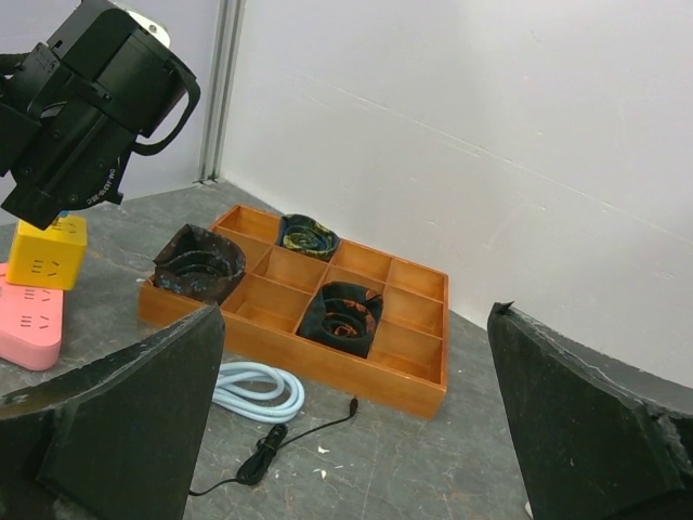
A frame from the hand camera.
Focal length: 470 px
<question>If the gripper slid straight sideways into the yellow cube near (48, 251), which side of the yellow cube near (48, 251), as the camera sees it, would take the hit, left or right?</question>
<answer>Right</answer>
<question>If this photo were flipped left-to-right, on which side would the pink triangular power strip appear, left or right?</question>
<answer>Right</answer>
